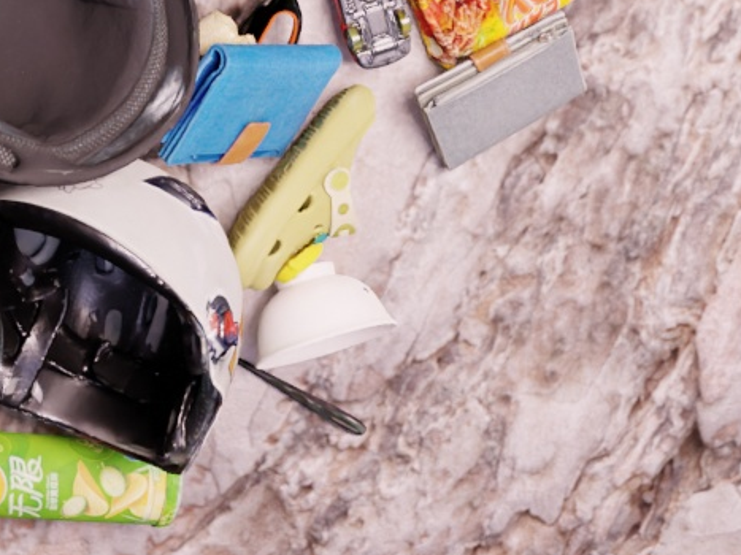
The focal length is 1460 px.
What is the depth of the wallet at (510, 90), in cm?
114.4
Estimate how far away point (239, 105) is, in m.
1.06
